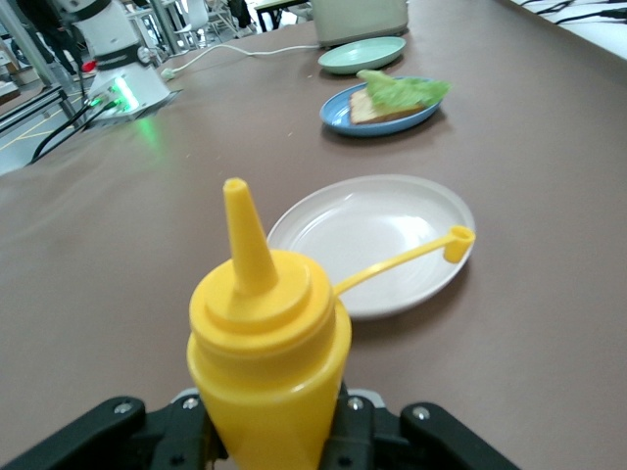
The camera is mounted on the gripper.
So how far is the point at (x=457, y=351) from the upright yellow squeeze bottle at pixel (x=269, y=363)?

223 millimetres

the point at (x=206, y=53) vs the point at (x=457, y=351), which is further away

the point at (x=206, y=53)

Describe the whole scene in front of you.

My gripper is at a yellow squeeze bottle with a pointed nozzle and an attached cap, in front of a brownish table. An empty white plate is just behind the bottle, and farther back are a blue plate with bread and lettuce and an empty pale green plate. At the far left there is a white robotic-looking device with a glowing green light.

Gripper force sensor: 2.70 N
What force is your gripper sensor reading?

My gripper force sensor reads 2.70 N.

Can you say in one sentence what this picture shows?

It shows a yellow squeeze bottle at my gripper, with a table behind it holding an empty white plate, a blue plate of bread and lettuce, and a pale green plate.

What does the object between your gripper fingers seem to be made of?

Yellow plastic

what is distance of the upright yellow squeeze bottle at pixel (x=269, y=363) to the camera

91 millimetres

